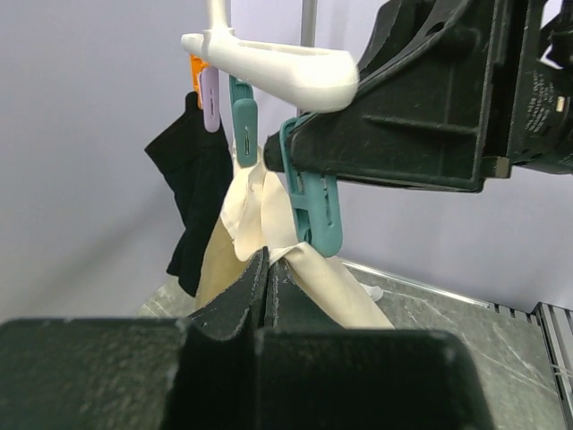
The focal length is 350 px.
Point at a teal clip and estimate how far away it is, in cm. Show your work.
Position in the image: (313, 192)
Opposite edges: (289, 191), (336, 182)
Apparent size = √((336 − 289)² + (191 − 182)²) = 48 px
Real size ≈ 2.0 cm
Distance = focal length × real size ÷ apparent size = 350 × 2.0 ÷ 48 = 14.6 cm
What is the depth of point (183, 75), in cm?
60.7
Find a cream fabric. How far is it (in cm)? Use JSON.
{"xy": [327, 288], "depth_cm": 14.3}
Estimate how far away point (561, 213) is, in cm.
61.6
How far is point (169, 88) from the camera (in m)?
0.58
